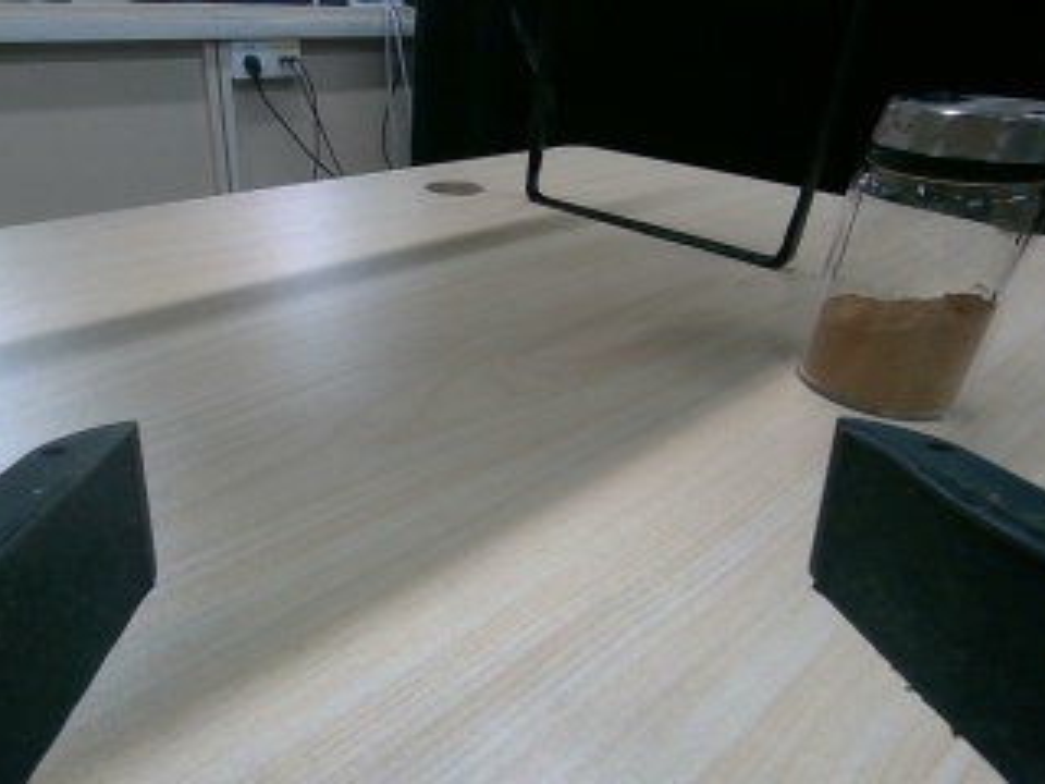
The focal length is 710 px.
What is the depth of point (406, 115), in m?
1.89
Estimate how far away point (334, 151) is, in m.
1.81
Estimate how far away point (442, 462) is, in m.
0.23
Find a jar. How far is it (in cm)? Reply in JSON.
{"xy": [951, 194], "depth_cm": 22.8}
